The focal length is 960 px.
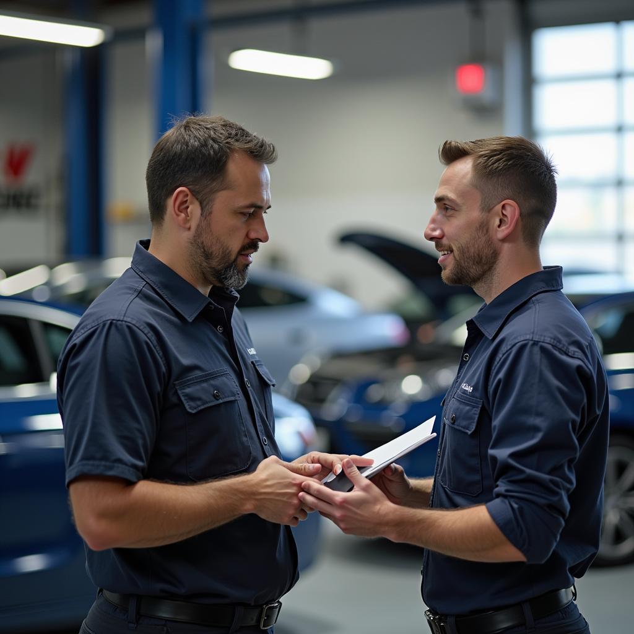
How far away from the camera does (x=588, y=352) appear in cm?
188

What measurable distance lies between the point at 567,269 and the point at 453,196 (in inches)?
309

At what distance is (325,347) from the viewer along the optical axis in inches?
321

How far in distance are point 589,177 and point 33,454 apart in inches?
451

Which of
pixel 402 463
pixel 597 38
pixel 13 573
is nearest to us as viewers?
pixel 13 573

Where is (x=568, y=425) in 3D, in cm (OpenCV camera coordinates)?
(46, 20, 177)

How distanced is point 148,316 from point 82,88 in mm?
11303

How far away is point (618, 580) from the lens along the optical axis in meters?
4.77

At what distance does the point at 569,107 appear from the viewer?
13531mm

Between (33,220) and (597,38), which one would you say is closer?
(597,38)

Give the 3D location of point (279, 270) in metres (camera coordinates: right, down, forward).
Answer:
(-0.57, -0.72, 14.79)

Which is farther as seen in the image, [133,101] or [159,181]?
[133,101]

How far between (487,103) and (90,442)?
1202 centimetres

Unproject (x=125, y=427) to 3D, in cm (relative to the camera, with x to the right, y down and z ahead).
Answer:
(-36, 21, 183)

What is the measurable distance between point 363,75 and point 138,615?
1325 centimetres

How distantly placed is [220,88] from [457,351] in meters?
11.2

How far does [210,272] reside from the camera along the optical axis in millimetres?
2121

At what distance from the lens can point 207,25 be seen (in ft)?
28.9

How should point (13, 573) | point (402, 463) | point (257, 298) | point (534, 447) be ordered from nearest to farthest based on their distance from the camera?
1. point (534, 447)
2. point (13, 573)
3. point (402, 463)
4. point (257, 298)

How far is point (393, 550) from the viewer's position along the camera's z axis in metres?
5.25

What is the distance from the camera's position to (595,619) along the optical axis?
421cm

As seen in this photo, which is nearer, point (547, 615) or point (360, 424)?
point (547, 615)

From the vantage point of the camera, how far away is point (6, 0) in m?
15.6
